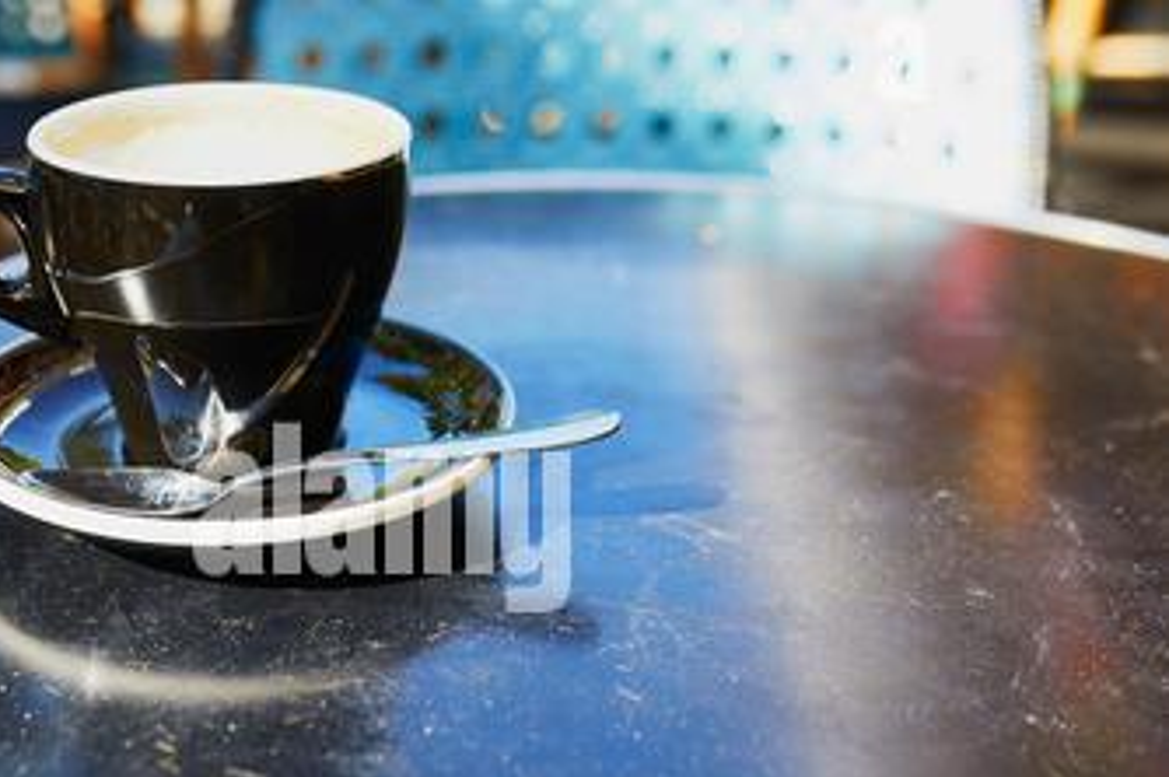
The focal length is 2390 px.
Is the gap between the camera and the black coffee cup seen at (197, 253) smaller than 100 cm?
yes
Is the gap between the camera and the spoon handle seen at (456, 446) smaller than 31 cm?
no
Is the gap between the camera and the white saucer seen at (85, 435) smaller than 93 cm?
yes
Is the gap between the camera and the rim of cup seen at (232, 99) smaller than 100 cm?
yes
Is the gap between the camera and the surface at (299, 705) smaller than 130 cm?
yes
Is the gap between the camera and the surface at (243, 607) smaller than 30 cm?
no
If you measured from the camera, would the surface at (922, 768) or the surface at (705, 442) be closer?
It's the surface at (922, 768).
